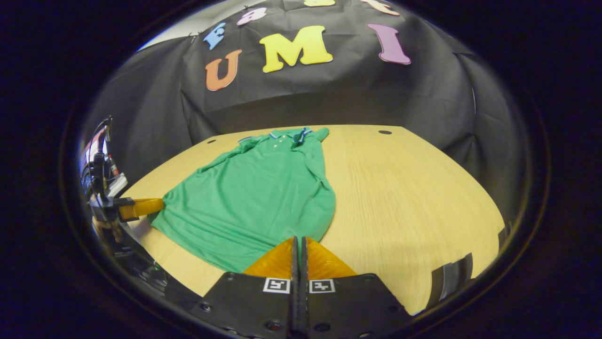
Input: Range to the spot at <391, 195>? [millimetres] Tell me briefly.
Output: 217mm from the camera.
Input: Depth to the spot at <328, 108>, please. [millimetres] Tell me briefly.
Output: Depth: 626mm.
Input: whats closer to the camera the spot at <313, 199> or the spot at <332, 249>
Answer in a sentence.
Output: The closer one is the spot at <332, 249>.
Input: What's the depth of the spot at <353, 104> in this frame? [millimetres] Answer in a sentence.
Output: I'd estimate 581mm.
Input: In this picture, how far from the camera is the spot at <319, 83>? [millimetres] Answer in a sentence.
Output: The spot at <319, 83> sits about 555mm away.
